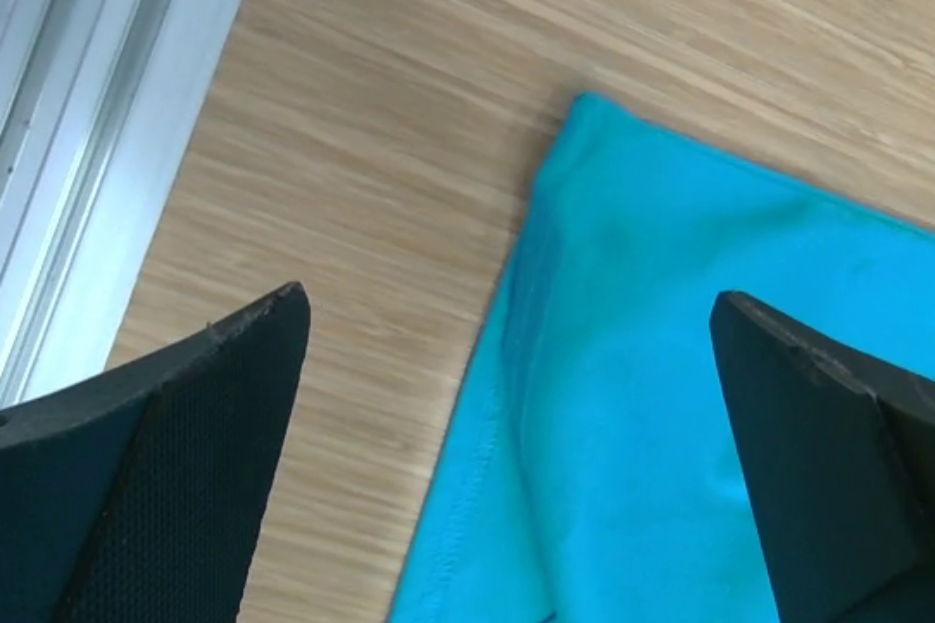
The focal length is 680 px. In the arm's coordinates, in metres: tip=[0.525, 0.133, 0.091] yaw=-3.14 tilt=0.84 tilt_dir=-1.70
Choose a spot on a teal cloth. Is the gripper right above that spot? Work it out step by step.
Teal cloth: pixel (585, 508)
Going straight down, the gripper lands at: (485, 265)
Gap right in the picture ~ 0.035 m
Gap up in the picture ~ -0.084 m
Picture right, in the arm's axes = (cos(yaw), sin(yaw)) = (cos(-3.14), sin(-3.14)) = (-1.000, -0.002)
Picture up, in the arm's axes = (-sin(yaw), cos(yaw)) = (0.002, -1.000)
Move = gap right * picture right + gap up * picture up = 0.035 * (-1.000, -0.002) + (-0.084) * (0.002, -1.000) = (-0.035, 0.084) m
Goal = tip + move = (0.525, 0.133) + (-0.035, 0.084) = (0.490, 0.217) m
Distance to move = sqrt((-0.035)**2 + 0.084**2) = 0.091 m
Lined up (within 0.02 m)? 0.091 >= 0.02, so no
